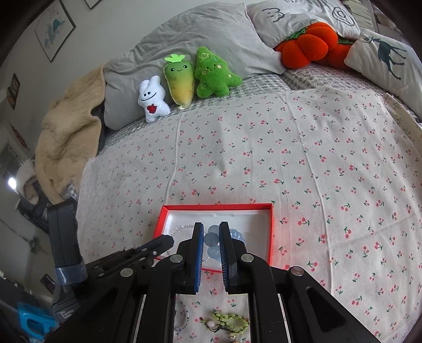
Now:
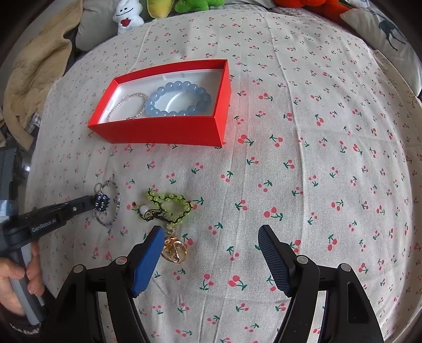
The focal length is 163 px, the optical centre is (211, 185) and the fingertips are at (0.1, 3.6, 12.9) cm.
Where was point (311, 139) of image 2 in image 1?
[340, 255]
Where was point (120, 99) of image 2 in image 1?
[174, 228]
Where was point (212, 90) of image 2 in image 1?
[262, 234]
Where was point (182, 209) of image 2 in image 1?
[242, 324]
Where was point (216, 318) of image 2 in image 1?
out of view
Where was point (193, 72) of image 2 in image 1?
[242, 214]
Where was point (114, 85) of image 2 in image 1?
[165, 212]
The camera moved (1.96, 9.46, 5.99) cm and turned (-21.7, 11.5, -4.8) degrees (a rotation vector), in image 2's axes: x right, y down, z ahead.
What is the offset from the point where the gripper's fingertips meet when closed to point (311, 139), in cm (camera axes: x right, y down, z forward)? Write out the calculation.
In image 1: (340, 255)
Lens distortion: too large to triangulate
Depth ≈ 16.2 cm
Right of the camera ≈ 11.9 cm
Down from the camera ≈ -5.6 cm
From the fingertips = (right, down, depth) - fingertips = (11.9, -5.6, 16.2) - (0.1, 3.6, 12.9) = (11.8, -9.2, 3.3) cm
Would the fingertips close on that exact spot? no
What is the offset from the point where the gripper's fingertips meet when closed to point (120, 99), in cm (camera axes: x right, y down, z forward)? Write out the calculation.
In image 1: (174, 228)
Lens distortion: too large to triangulate
Depth ≈ 18.7 cm
Right of the camera ≈ -13.4 cm
Down from the camera ≈ -12.6 cm
From the fingertips = (right, down, depth) - fingertips = (-13.4, -12.6, 18.7) - (0.1, 3.6, 12.9) = (-13.5, -16.2, 5.8) cm
Would the fingertips close on that exact spot? no
